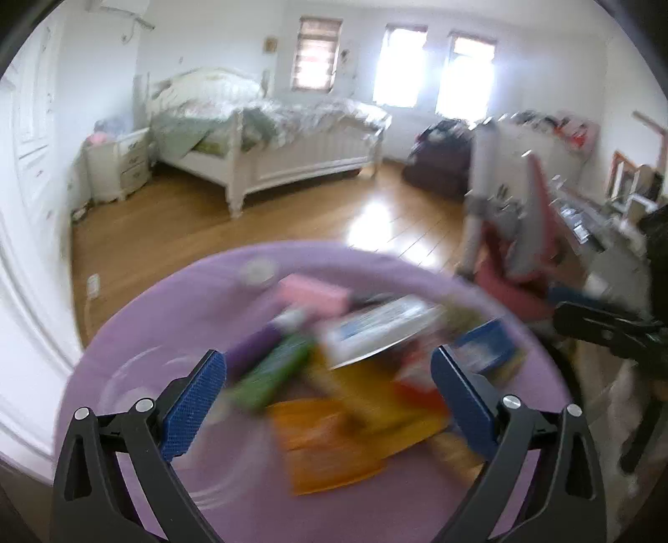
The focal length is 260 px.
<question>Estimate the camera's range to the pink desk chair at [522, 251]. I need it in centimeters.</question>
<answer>57.8 cm</answer>
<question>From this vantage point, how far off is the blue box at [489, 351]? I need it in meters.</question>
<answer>0.219 m</answer>
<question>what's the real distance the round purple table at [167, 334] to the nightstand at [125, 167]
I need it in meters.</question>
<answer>2.436 m</answer>
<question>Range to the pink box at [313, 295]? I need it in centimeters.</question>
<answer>24.7 cm</answer>
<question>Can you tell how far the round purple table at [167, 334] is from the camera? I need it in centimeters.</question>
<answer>20.8 cm</answer>
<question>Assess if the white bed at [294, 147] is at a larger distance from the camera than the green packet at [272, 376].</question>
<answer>yes</answer>
